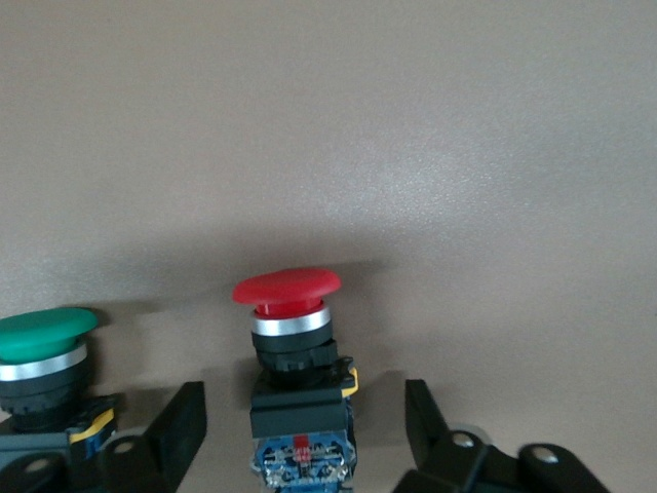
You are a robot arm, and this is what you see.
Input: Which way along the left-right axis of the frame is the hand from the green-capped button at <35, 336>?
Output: right
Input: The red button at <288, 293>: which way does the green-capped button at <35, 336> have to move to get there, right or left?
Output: right
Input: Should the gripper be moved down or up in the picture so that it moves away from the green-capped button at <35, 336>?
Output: down
